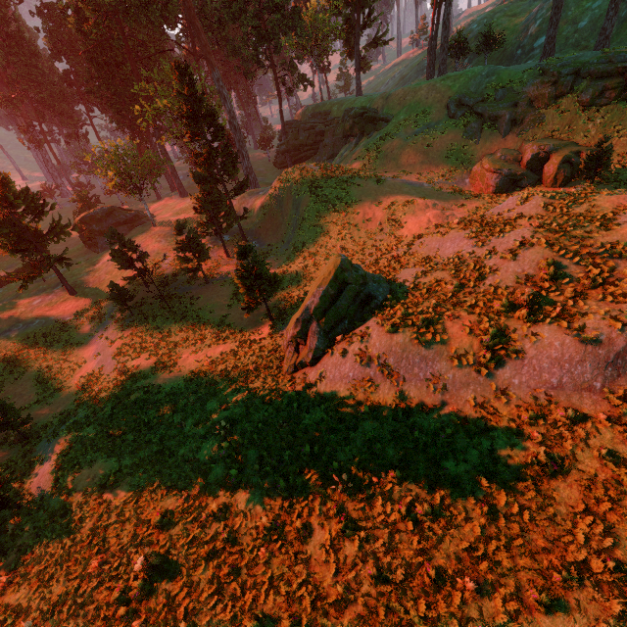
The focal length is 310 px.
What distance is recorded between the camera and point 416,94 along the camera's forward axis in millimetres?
33094

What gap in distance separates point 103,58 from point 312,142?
30092 mm

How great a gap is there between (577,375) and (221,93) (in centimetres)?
4368

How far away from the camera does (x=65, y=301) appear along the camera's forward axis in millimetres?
32938

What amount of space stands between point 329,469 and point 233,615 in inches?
165

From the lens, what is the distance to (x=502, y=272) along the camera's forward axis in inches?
487

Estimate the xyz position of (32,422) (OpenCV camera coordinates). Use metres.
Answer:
(-18.62, 7.25, 20.80)

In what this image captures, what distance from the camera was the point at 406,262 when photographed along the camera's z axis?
19297 mm

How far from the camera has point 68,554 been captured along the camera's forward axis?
11.3 metres

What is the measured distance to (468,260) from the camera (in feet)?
46.8

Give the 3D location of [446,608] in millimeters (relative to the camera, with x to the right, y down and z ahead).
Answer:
(2666, 5933, 6297)

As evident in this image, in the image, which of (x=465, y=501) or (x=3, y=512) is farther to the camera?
(x=3, y=512)

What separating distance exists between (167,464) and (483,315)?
14.0 metres

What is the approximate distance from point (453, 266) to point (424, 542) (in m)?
11.0

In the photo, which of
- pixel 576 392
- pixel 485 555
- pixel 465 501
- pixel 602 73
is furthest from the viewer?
pixel 602 73

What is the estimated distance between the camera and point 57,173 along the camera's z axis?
217 feet

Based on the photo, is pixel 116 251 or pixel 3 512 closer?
pixel 3 512

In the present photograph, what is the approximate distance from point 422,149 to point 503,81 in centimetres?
882

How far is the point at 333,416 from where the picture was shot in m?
11.8

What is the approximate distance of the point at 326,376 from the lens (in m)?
13.6

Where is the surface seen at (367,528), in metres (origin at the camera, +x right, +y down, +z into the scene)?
(1.41, 5.59, 8.15)

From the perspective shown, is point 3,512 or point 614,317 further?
point 3,512

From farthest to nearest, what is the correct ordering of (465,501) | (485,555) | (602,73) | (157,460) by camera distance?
(602,73), (157,460), (465,501), (485,555)
